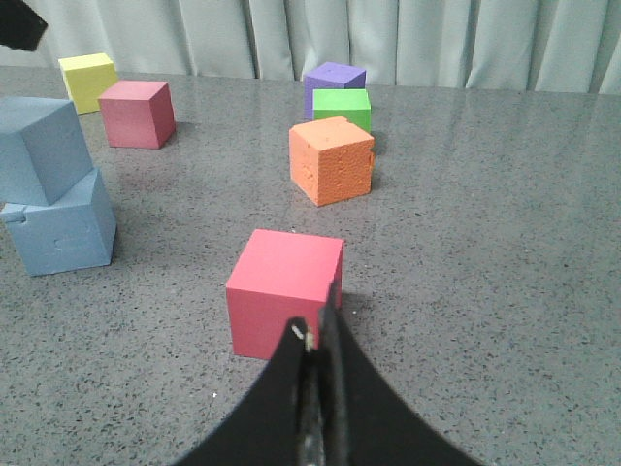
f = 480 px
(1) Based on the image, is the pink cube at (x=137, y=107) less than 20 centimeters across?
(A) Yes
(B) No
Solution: A
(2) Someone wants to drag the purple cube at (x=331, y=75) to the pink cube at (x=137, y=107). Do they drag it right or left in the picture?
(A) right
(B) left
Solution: B
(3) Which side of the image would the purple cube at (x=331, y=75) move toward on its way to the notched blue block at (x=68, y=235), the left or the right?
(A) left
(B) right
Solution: A
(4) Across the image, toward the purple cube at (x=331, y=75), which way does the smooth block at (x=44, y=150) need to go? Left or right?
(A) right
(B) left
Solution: A
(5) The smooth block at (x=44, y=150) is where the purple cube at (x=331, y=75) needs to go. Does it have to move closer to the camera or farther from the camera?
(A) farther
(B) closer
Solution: B
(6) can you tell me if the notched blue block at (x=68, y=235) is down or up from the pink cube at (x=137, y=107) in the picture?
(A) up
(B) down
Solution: B
